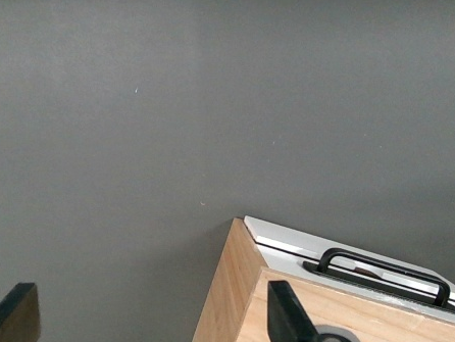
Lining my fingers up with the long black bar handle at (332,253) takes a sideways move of 195 millimeters to the right.
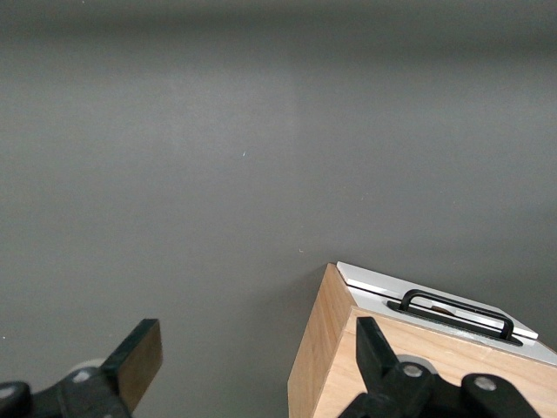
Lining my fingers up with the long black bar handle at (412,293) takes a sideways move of 196 millimeters to the right.
